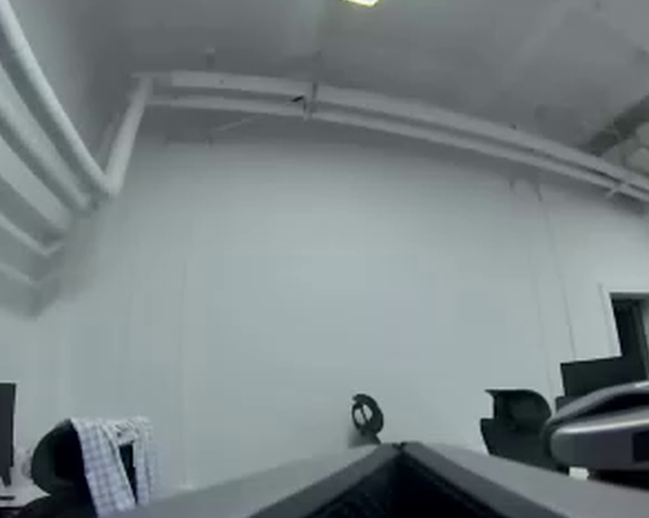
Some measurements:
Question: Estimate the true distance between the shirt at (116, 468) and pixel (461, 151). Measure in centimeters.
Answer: Approximately 299 cm.

